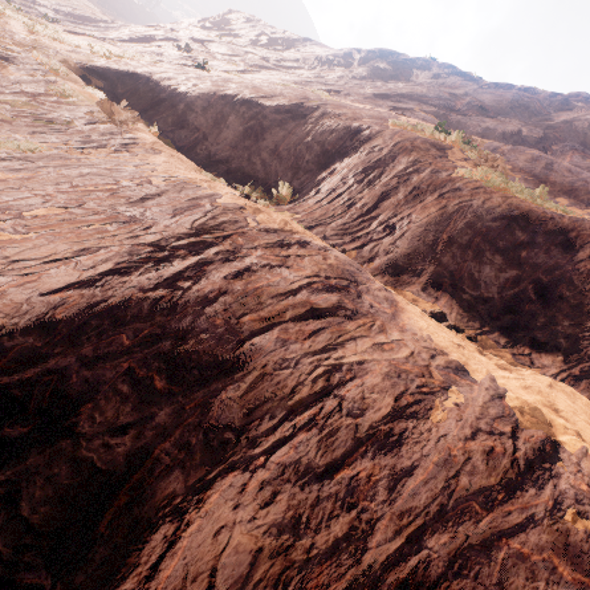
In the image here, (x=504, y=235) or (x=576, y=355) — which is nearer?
(x=576, y=355)

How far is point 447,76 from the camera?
32445mm

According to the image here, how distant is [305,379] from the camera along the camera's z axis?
345 centimetres

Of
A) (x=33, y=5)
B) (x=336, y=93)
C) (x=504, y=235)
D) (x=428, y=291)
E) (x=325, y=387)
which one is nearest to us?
(x=325, y=387)

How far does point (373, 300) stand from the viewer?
14.6 feet

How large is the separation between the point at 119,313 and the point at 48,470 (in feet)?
4.51

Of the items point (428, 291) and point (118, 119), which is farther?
point (118, 119)

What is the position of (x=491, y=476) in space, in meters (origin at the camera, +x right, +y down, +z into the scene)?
(1.32, 1.22, 2.73)

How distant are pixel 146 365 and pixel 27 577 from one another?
160 cm

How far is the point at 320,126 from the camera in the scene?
12776mm

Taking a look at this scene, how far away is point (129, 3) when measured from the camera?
7512 cm

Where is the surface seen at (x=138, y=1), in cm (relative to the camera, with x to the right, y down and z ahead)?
(-2703, -5087, 7728)

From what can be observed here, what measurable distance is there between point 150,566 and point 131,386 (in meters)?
1.38

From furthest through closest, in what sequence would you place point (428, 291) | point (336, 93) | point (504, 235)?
point (336, 93) → point (504, 235) → point (428, 291)

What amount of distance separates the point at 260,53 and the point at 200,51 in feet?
20.4

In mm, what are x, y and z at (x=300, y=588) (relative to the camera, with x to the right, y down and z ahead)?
(35, 1757, 2476)

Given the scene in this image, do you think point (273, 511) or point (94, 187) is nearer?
point (273, 511)

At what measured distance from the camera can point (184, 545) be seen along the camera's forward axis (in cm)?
279

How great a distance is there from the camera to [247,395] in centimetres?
344

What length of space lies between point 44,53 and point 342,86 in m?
14.6

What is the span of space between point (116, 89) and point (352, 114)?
299 inches

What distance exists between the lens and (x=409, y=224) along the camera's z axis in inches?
331

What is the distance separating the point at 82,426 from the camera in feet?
11.3
